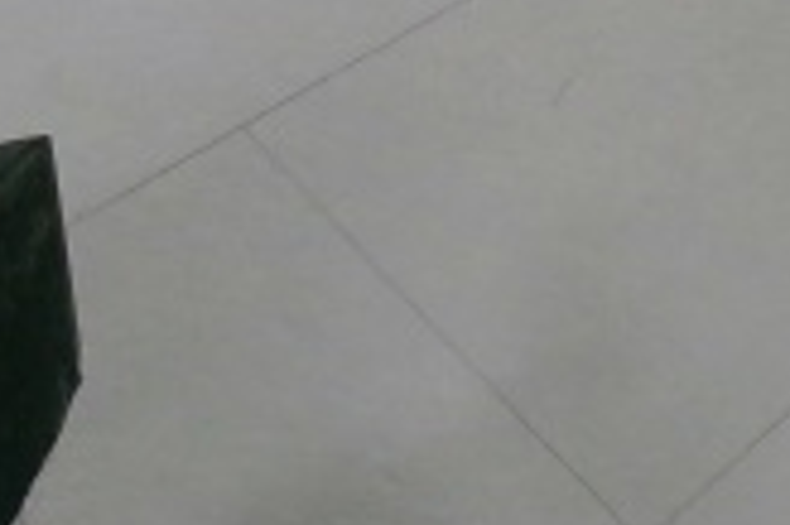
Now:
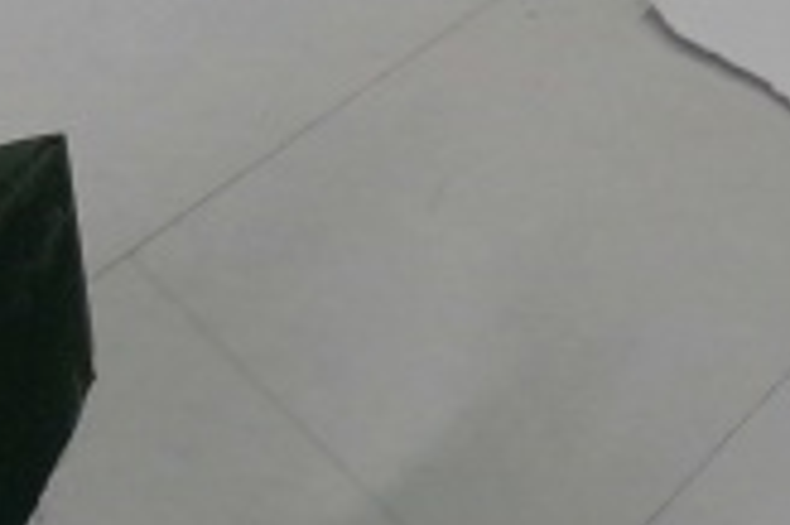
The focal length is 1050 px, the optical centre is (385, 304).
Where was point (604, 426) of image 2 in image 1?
[725, 333]
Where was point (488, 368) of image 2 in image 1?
[609, 267]
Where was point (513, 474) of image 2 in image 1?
[631, 371]
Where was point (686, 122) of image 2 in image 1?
out of view
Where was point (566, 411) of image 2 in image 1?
[686, 315]
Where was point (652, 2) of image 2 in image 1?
out of view
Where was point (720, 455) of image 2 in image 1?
out of view
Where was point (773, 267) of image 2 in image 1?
out of view
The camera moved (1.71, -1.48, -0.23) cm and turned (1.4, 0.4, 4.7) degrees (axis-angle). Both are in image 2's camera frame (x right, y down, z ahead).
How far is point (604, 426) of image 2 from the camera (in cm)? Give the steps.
Same point in image 1: (725, 333)
Lens distortion: small
Corrected for the turn = (725, 333) rotated by (-1.4, -0.4, -4.7) degrees = (719, 331)
Shift in x = 719 − 604 = 115 px
Pixels from centre = 719 − 385 = 334 px
Depth = (focal length × move right − pixels from centre × move ahead) ÷ shift = (1050 × 1.71 − 334 × (-0.23)) ÷ 115 = (1795.5 − (-76.82)) ÷ 115 = 1872.32 ÷ 115 = 16.3 cm
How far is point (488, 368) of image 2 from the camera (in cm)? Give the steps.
Same point in image 1: (609, 267)
Lens distortion: small
Corrected for the turn = (609, 267) rotated by (-1.4, -0.4, -4.7) degrees = (598, 275)
Shift in x = 598 − 488 = 110 px
Pixels from centre = 598 − 385 = 213 px
Depth = (focal length × move right − pixels from centre × move ahead) ÷ shift = (1050 × 1.71 − 213 × (-0.23)) ÷ 110 = (1795.5 − (-48.99)) ÷ 110 = 1844.49 ÷ 110 = 16.8 cm
